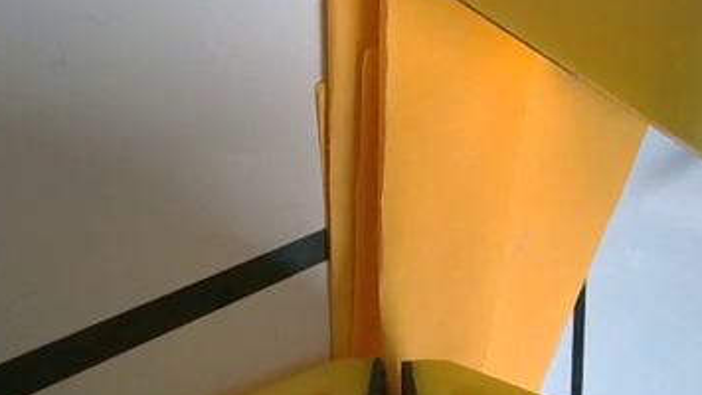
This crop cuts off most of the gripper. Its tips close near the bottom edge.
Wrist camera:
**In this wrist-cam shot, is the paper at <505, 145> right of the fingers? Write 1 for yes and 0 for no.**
1

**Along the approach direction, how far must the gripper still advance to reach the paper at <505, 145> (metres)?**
0.026 m along the approach axis.

